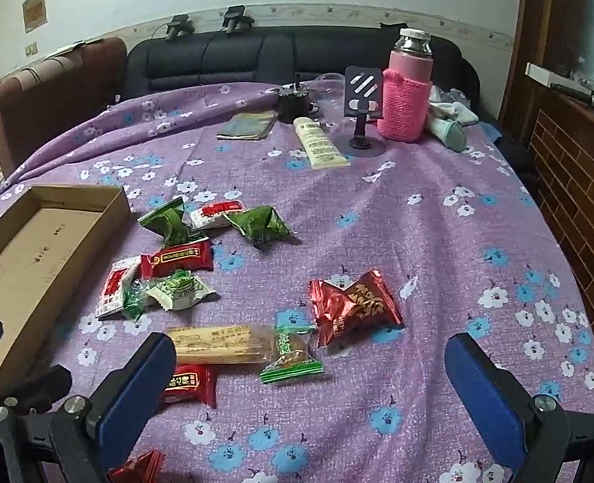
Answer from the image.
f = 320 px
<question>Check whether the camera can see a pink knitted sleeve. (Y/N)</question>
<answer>Y</answer>
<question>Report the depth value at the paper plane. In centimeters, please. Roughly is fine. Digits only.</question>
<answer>Not in frame</answer>
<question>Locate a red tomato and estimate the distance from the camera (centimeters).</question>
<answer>Not found</answer>
